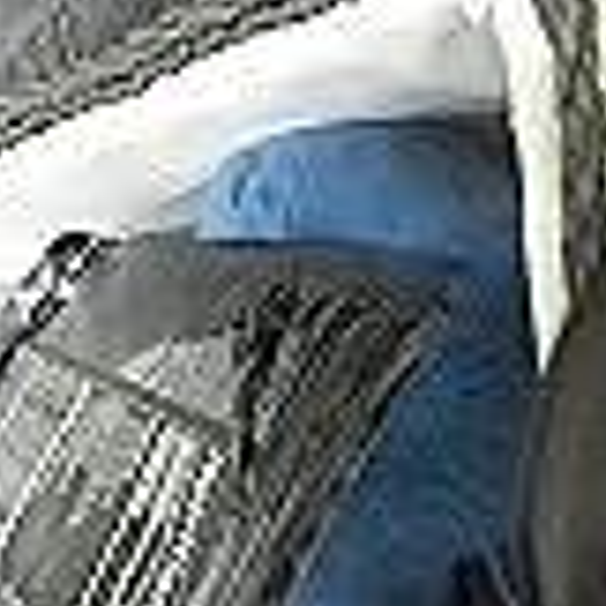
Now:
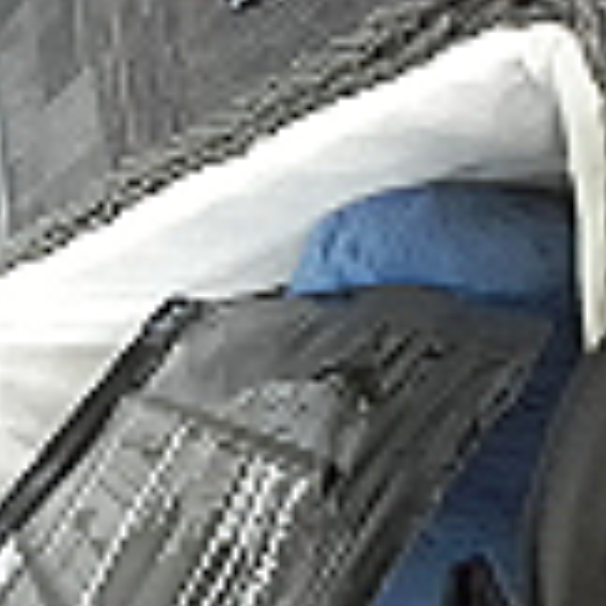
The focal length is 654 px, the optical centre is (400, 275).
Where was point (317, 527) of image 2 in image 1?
[235, 507]
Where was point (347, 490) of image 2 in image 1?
[265, 467]
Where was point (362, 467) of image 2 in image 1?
[280, 442]
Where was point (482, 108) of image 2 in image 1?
[413, 52]
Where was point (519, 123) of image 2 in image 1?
[449, 64]
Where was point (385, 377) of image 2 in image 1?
[303, 341]
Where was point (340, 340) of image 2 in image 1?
[252, 296]
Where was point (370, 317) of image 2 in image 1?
[284, 272]
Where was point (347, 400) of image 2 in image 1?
[263, 366]
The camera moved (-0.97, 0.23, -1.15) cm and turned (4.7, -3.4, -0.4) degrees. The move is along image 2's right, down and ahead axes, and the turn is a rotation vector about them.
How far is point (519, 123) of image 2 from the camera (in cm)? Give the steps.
In image 1: (449, 64)
Lens distortion: small
Corrected for the turn = (449, 64) rotated by (-4.7, 3.4, 0.4) degrees = (488, 121)
Disparity in x = 488 − 519 = -31 px
Pixels from centre = 488 − 400 = 88 px
Depth = (focal length × move right − pixels from centre × move ahead) ÷ disparity = (654 × (-0.97) − 88 × (-1.15)) ÷ (-31) = (-634.38 − (-101.2)) ÷ (-31) = -533.18 ÷ (-31) = 17.2 cm
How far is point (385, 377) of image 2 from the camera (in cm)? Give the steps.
In image 1: (303, 341)
Lens distortion: small
Corrected for the turn = (303, 341) rotated by (-4.7, 3.4, 0.4) degrees = (341, 395)
Disparity in x = 341 − 385 = -44 px
Pixels from centre = 341 − 400 = -59 px
Depth = (focal length × move right − pixels from centre × move ahead) ÷ disparity = (654 × (-0.97) − (-59) × (-1.15)) ÷ (-44) = (-634.38 − 67.85) ÷ (-44) = -702.23 ÷ (-44) = 16.0 cm
